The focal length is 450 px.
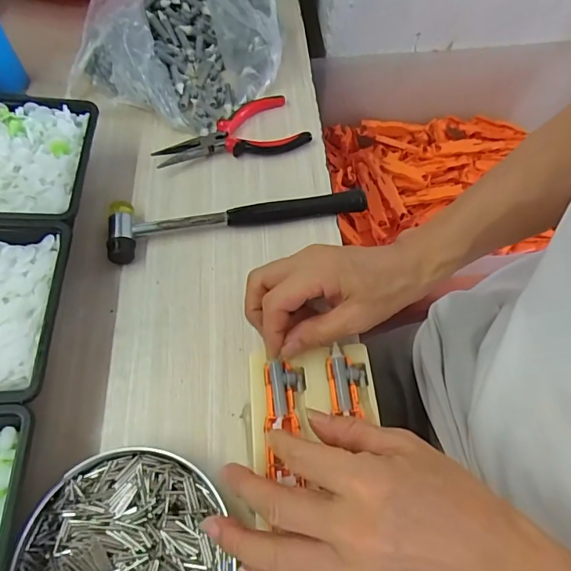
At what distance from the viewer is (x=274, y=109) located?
49.7 cm

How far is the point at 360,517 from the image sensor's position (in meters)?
0.23

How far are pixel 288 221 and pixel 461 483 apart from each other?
0.844 ft

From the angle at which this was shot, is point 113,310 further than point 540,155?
Yes

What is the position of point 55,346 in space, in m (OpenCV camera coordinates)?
(-0.184, 0.048, 0.360)

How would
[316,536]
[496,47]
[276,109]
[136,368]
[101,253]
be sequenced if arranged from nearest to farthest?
[316,536], [136,368], [101,253], [276,109], [496,47]

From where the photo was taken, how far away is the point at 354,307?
317mm

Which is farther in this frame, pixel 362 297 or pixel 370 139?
pixel 370 139

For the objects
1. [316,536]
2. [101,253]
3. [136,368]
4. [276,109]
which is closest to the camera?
[316,536]

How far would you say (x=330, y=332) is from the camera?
324 millimetres

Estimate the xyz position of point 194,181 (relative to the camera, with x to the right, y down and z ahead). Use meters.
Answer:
(-0.095, -0.109, 0.462)

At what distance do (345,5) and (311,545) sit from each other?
2.007 ft

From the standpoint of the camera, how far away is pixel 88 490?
0.992ft

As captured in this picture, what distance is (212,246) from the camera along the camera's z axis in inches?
16.27

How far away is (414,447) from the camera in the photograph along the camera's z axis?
26.8cm

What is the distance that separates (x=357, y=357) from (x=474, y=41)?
55.2cm

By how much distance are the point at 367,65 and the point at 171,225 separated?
0.43 meters

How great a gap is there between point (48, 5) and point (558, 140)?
25.54 inches

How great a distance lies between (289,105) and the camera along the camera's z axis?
50.1 centimetres

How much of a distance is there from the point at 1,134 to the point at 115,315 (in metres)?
0.20

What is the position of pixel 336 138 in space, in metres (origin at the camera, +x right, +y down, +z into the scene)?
(0.083, -0.240, 0.724)

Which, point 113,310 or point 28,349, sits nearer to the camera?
point 28,349

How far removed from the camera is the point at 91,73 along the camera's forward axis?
0.51 metres
